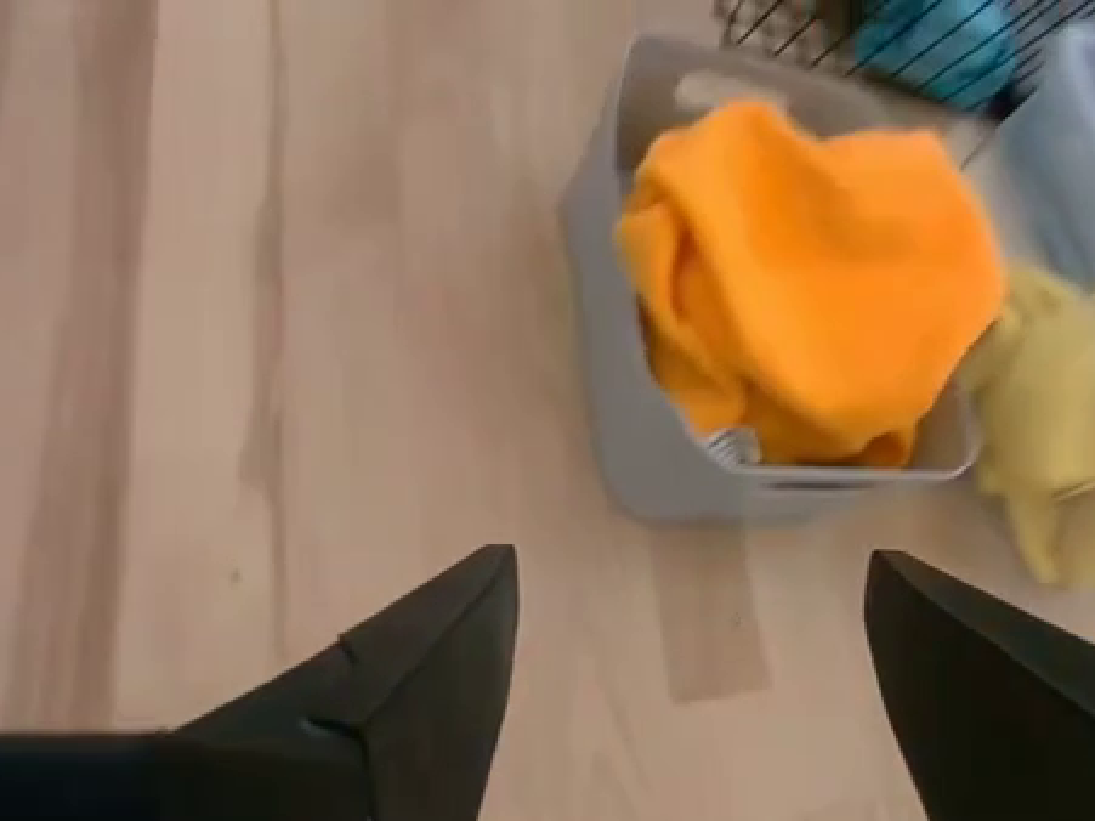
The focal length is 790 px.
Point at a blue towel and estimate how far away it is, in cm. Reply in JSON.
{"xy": [938, 44], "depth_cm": 50.7}
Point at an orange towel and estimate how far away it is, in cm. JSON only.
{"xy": [807, 244], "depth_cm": 28.3}
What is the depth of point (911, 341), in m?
0.278
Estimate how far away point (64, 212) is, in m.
0.275
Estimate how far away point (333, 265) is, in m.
0.311
